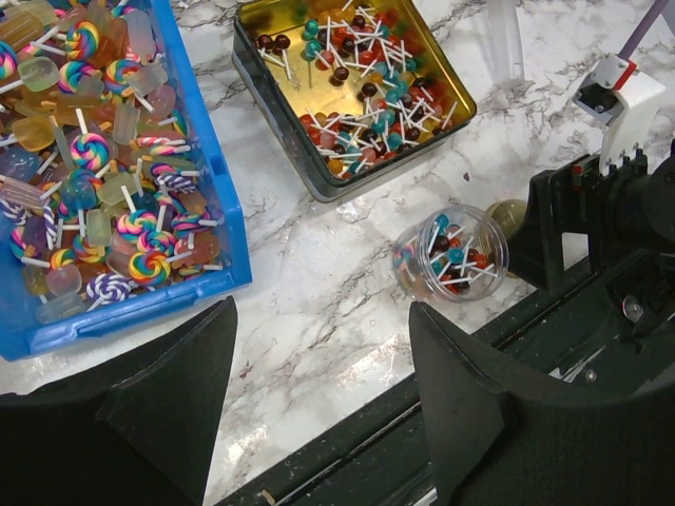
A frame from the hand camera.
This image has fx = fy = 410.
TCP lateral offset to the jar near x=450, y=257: 102 millimeters right
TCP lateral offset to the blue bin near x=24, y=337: 184 millimeters left
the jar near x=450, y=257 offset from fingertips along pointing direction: 148 millimeters
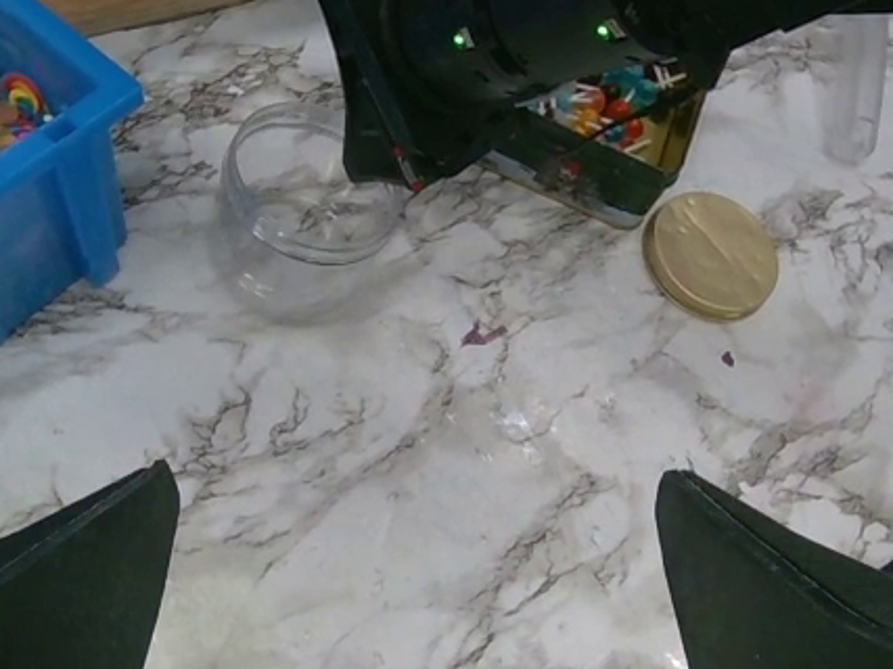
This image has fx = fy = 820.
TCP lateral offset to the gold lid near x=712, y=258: 160 millimeters right
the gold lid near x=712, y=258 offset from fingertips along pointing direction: 286 millimeters
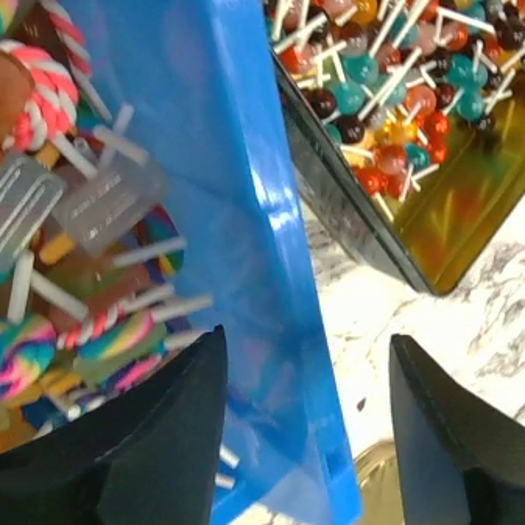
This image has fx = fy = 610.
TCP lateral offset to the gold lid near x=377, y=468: 33 millimeters right
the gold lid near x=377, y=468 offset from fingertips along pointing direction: 70 millimeters
